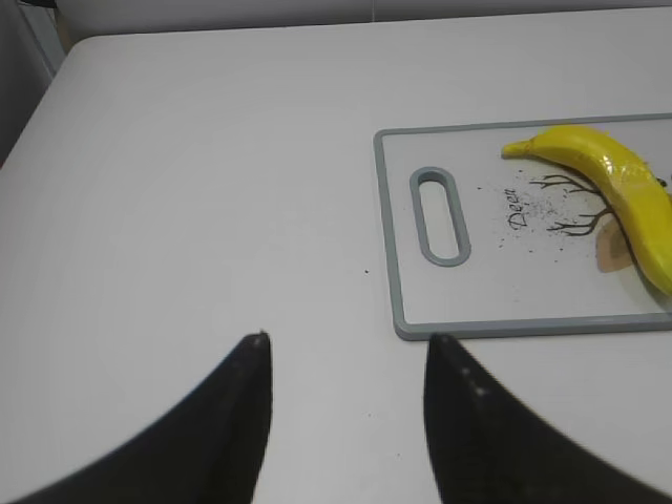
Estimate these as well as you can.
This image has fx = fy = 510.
The lateral move that lines the hand up with the banana is 22.6 centimetres to the right.
The photo places the banana at a depth of 39.6 centimetres.
